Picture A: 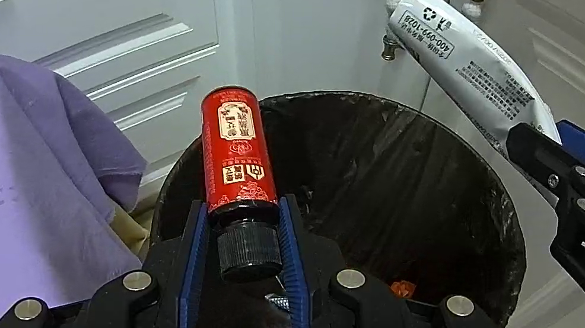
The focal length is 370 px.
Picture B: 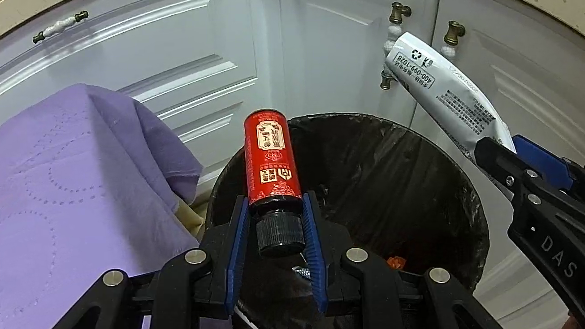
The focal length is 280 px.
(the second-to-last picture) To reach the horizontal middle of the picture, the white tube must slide left.
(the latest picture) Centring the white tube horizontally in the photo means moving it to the left.
